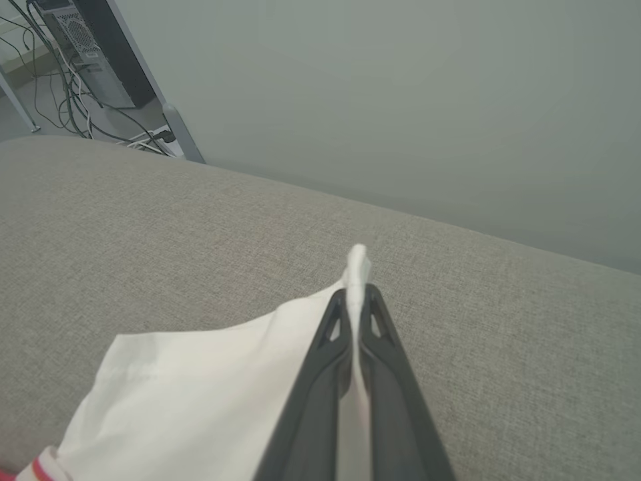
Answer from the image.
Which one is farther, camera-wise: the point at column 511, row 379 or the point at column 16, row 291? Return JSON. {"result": "point at column 16, row 291"}
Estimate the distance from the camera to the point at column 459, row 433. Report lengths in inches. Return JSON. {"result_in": 5.0}
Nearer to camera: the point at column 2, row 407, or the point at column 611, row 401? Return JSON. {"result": "point at column 611, row 401"}
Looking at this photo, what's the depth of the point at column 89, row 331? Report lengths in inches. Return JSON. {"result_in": 8.7}
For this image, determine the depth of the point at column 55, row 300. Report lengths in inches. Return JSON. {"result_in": 9.8}
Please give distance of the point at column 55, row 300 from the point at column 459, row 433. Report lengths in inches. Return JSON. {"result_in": 11.0}
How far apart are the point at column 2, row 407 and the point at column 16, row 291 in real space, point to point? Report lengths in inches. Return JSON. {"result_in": 3.9}
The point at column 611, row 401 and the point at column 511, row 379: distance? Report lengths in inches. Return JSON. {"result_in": 1.7}
